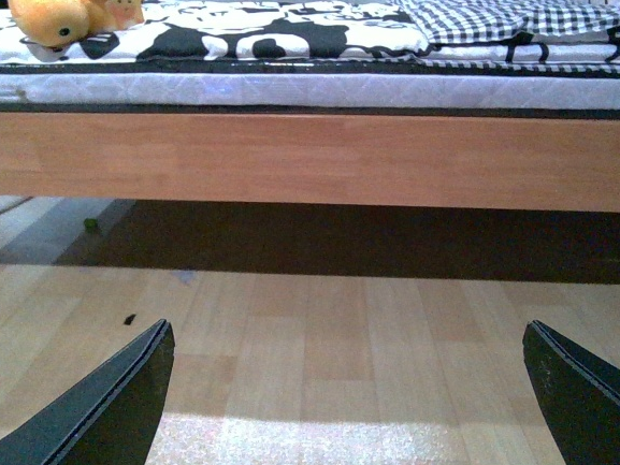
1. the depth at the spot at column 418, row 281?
The camera is 1.014 meters from the spot at column 418, row 281.
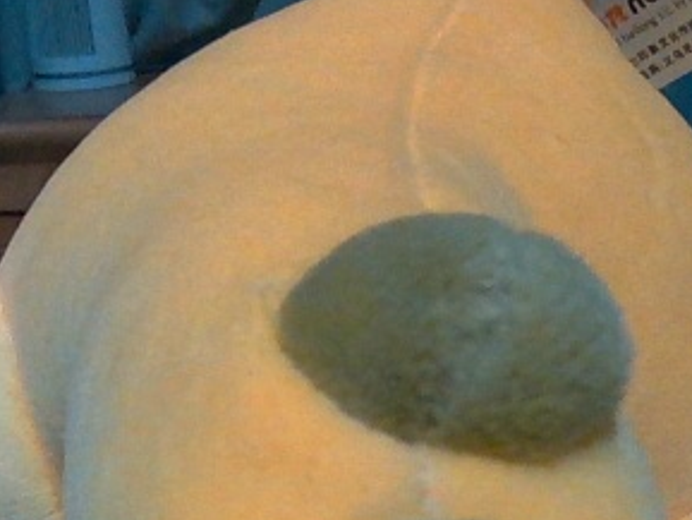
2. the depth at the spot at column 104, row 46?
The camera is 1.061 meters from the spot at column 104, row 46.
